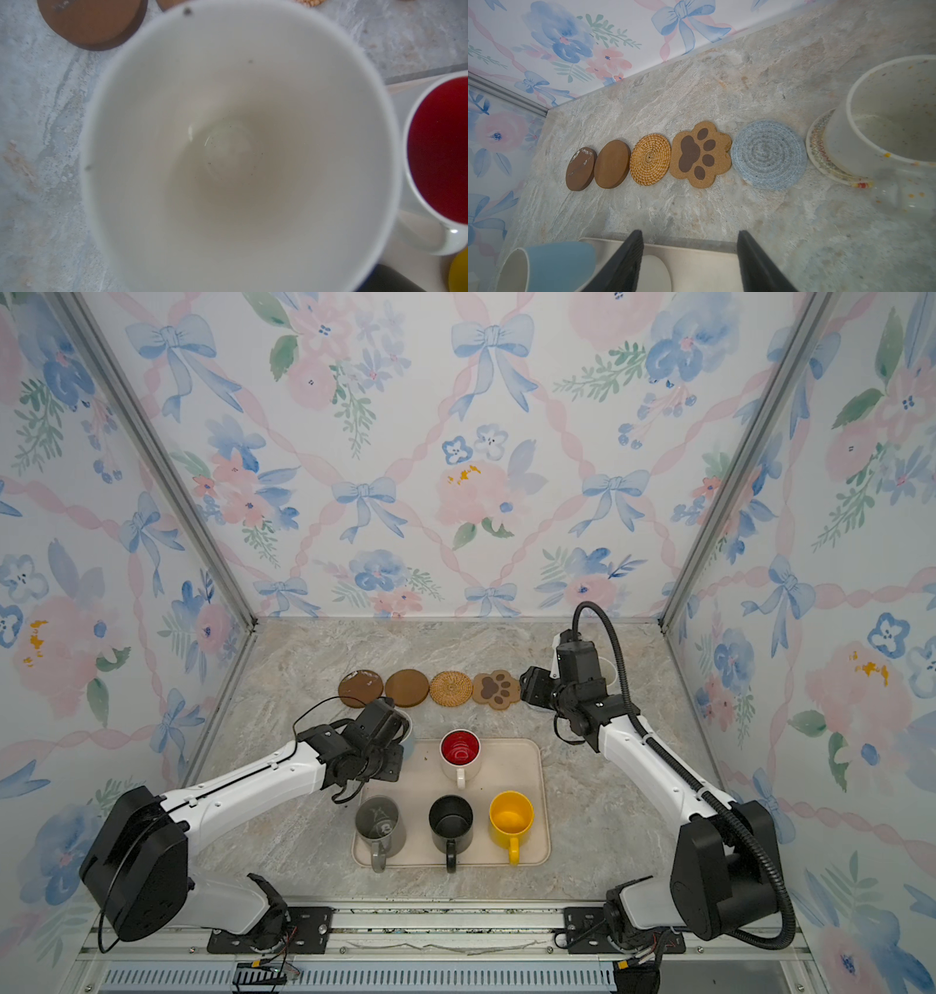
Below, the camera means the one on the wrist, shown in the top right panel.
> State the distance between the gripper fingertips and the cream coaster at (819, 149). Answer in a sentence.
Measured at the fingertips, my distance to the cream coaster at (819, 149) is 8.9 inches.
